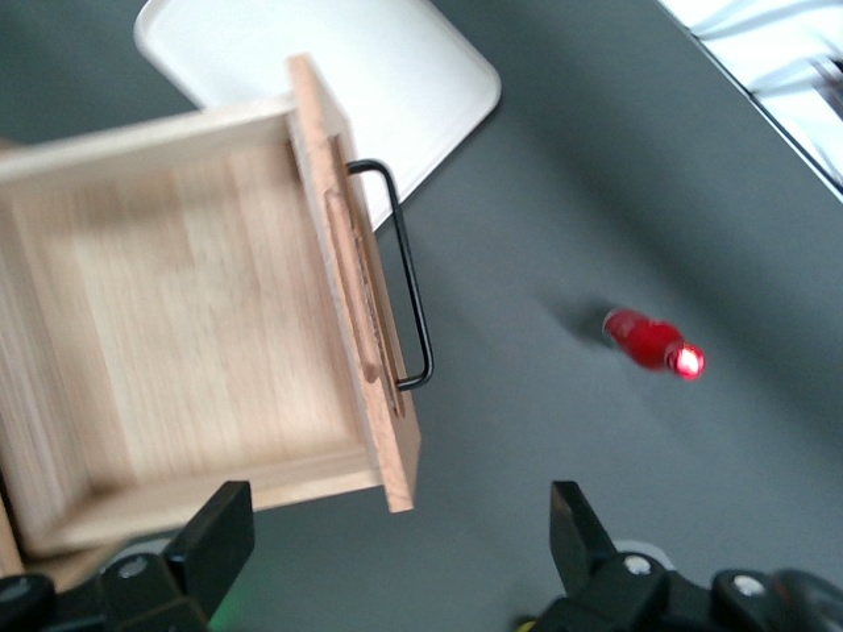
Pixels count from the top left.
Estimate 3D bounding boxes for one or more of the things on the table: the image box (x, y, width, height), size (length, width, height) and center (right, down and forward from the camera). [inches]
- red bottle: [603, 309, 102, 72], [1.9, 1.8, 6.8], [9.2, 0.9, 20.9] in

